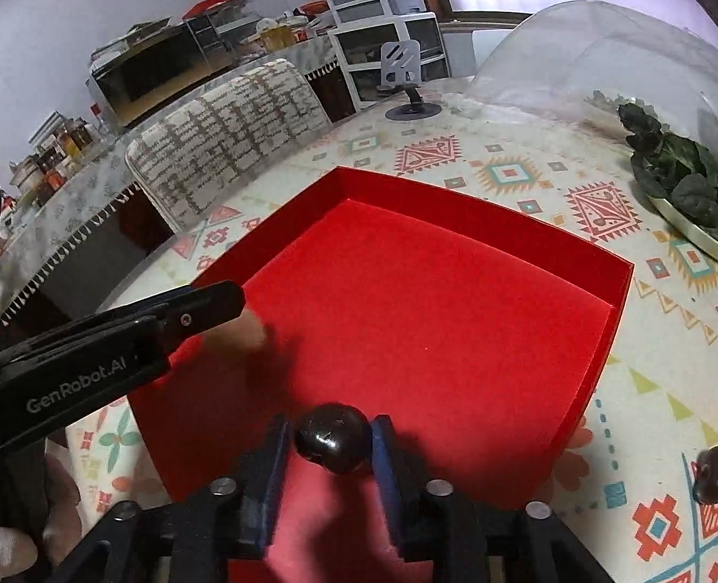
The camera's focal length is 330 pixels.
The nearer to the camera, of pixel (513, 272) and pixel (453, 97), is pixel (513, 272).
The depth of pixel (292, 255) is 253 mm.
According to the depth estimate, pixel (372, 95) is 1368 mm from the camera.
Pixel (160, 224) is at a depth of 1319 mm.
